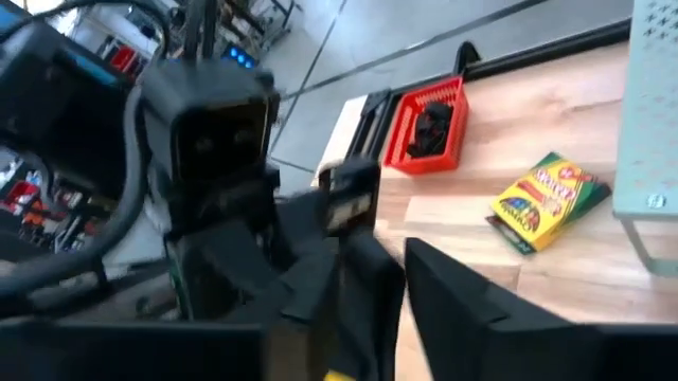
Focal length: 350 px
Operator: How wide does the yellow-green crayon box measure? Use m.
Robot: about 0.073 meters
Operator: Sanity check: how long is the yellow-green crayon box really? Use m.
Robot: about 0.110 meters
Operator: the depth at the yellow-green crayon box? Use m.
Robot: about 0.382 meters
